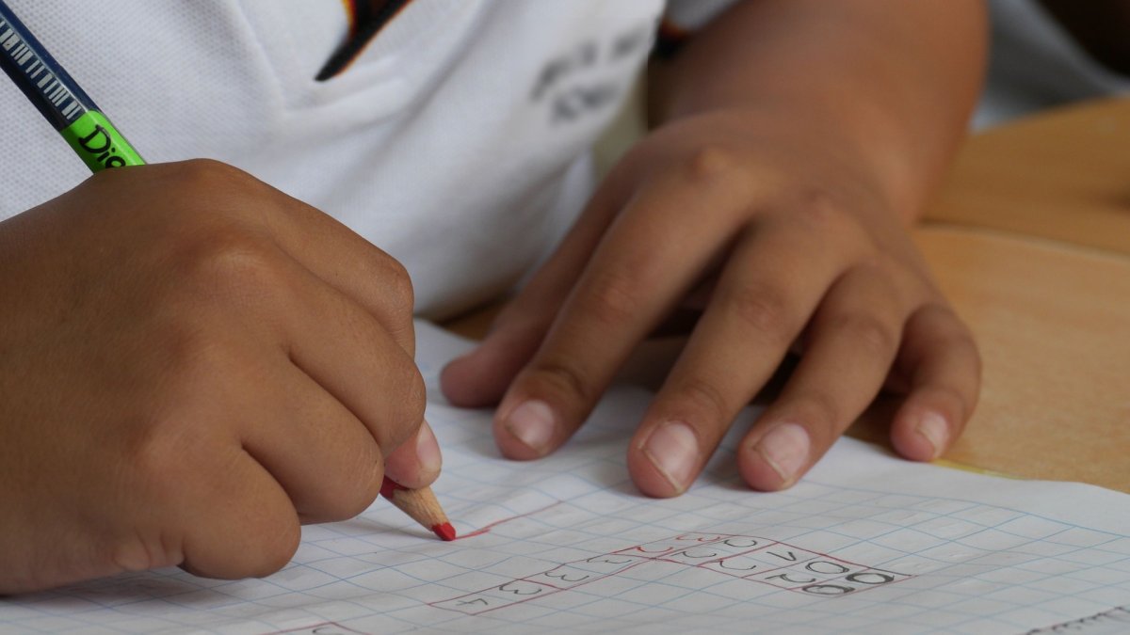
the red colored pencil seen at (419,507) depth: 30 cm
